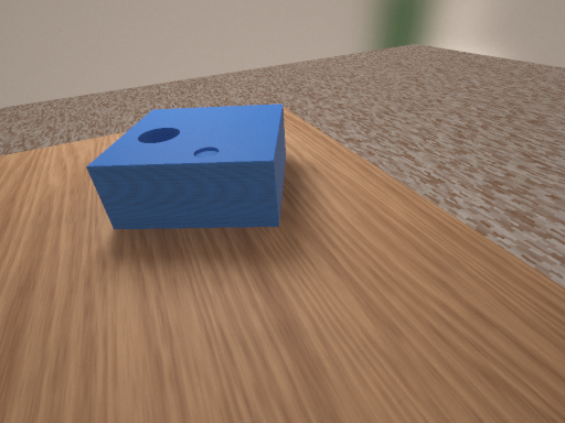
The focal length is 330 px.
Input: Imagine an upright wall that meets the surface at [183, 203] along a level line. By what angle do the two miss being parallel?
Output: 0 degrees
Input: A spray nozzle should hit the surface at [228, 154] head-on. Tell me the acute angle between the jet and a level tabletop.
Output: 90 degrees
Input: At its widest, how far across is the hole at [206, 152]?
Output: 2.3 cm
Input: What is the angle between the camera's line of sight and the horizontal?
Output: 35 degrees
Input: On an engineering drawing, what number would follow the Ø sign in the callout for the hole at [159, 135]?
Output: 4.2 cm
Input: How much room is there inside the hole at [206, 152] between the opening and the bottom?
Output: 0.4 cm
